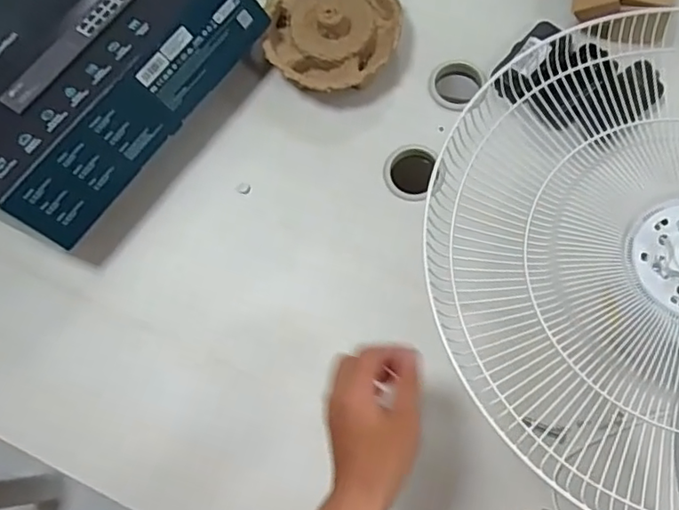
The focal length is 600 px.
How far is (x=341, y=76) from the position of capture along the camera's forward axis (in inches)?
26.56

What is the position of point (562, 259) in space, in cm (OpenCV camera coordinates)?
(18.5, 0.4, 47.8)

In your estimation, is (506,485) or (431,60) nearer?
(506,485)

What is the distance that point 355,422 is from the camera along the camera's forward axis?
46.3cm

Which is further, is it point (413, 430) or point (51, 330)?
point (51, 330)

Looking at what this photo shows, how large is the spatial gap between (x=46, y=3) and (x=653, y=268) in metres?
0.652

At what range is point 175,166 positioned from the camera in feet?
2.235

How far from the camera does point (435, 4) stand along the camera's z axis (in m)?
0.721

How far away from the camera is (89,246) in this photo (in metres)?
0.661

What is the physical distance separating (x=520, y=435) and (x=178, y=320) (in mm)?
370

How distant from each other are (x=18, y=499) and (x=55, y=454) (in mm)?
753

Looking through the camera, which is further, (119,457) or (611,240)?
(119,457)

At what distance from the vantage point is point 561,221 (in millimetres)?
492

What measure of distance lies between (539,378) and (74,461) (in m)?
0.431

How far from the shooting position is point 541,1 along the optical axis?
71.1 centimetres

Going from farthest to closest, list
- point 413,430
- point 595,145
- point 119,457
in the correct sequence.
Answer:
point 119,457 > point 595,145 > point 413,430

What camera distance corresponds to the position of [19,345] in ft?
2.292

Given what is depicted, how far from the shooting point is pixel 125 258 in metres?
0.656

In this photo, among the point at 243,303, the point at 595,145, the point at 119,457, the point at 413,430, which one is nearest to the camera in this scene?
the point at 413,430

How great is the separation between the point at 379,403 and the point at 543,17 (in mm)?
516

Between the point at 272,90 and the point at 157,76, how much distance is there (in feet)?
0.425

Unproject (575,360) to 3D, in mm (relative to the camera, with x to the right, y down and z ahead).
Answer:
(183, 82, 448)

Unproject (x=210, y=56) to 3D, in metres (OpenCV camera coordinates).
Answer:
(-0.137, -0.214, 0.659)
